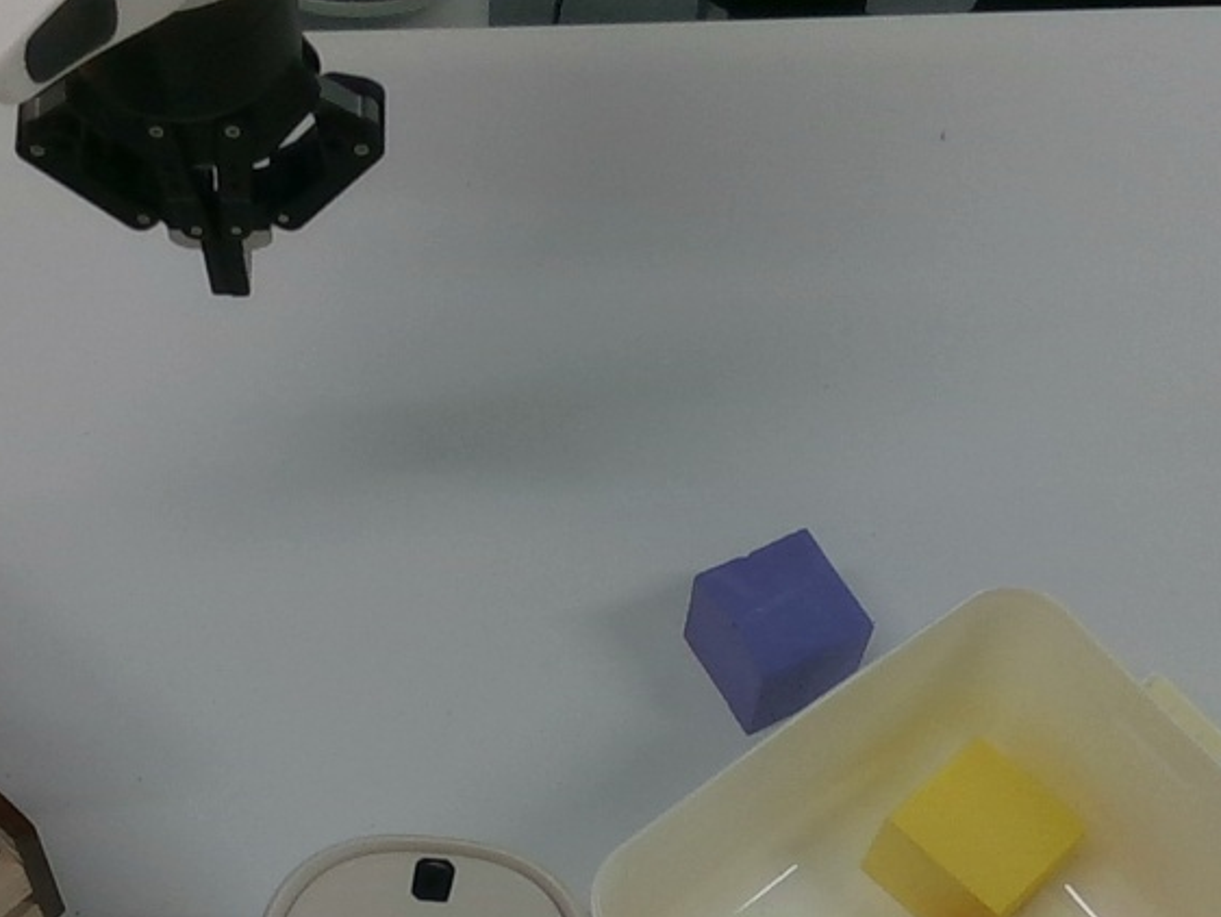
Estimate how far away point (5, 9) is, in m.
0.522
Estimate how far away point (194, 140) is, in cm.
65.6
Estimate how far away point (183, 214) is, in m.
0.691
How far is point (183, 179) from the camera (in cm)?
66.6
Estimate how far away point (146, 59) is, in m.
0.586
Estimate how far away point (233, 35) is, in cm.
58.5
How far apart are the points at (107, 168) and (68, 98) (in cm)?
3.8
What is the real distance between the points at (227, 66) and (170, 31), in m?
0.025
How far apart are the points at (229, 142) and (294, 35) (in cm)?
4.6
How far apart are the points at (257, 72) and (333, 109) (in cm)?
5.2
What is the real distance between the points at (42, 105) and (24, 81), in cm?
12.2
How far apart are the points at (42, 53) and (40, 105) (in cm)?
12.7
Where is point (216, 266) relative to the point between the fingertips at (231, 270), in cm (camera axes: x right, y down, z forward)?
-0.3, 0.4, -2.1
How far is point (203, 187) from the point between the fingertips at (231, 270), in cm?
4.7
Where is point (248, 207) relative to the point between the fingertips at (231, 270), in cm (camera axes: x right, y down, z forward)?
1.4, -0.9, -5.4
